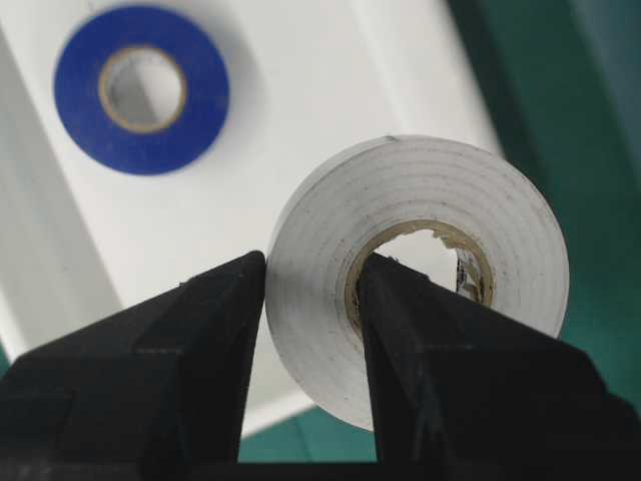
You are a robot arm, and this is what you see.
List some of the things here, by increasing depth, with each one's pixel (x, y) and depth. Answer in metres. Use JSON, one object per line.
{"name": "blue tape roll", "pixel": [81, 62], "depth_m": 0.272}
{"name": "white tray", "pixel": [83, 242], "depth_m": 0.294}

